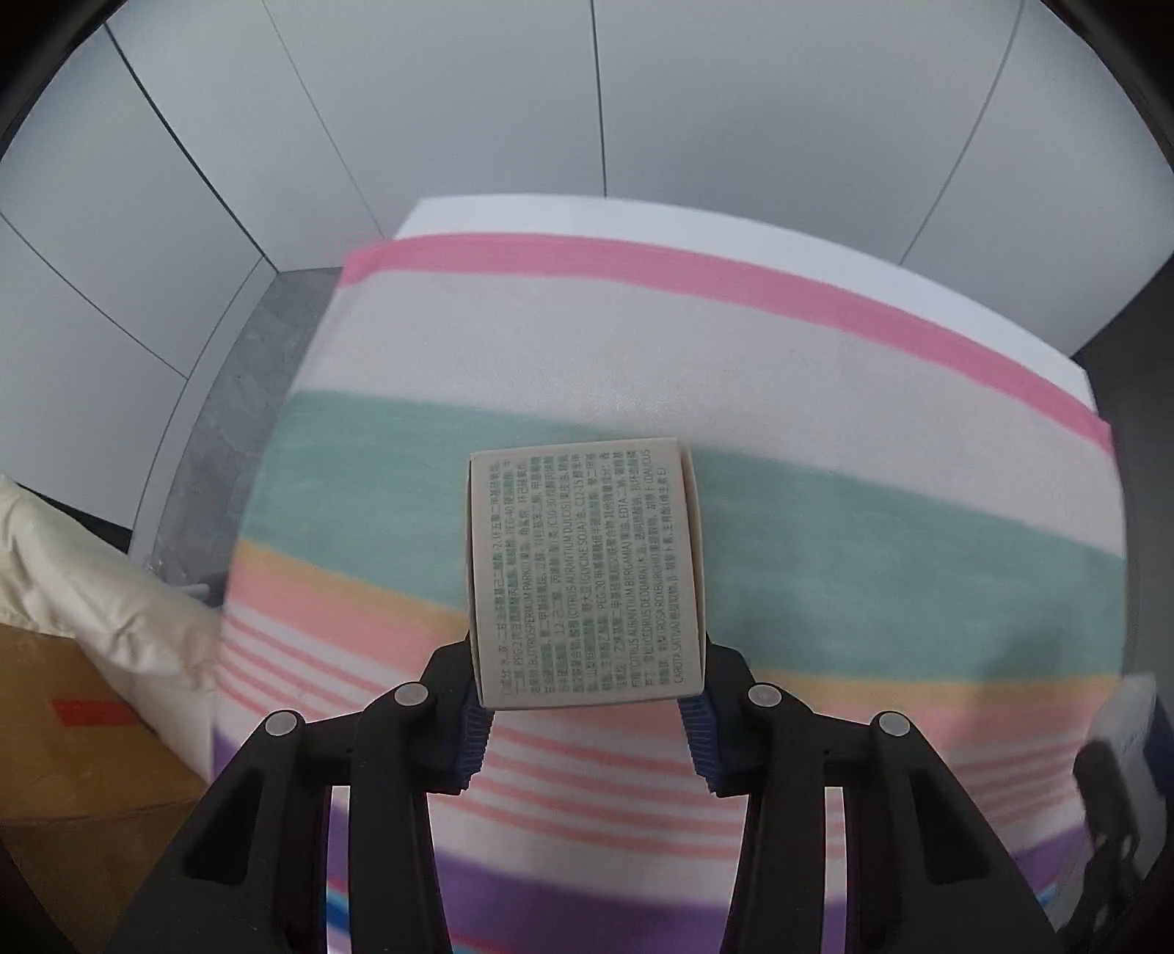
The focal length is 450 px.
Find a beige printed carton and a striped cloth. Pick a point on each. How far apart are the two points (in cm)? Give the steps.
Beige printed carton: pixel (584, 577), depth ≈ 8.3 cm
Striped cloth: pixel (661, 368), depth ≈ 18.9 cm
Offset in the image plane ≈ 7.9 cm
Depth offset = 18.9 − 8.3 = 10.6 cm
Distance = √(offset in the image plane² + depth offset²) = √(7.9² + 10.6²) = 13.2 cm
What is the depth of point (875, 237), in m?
0.47
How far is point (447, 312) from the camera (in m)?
0.21
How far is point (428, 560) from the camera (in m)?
0.17
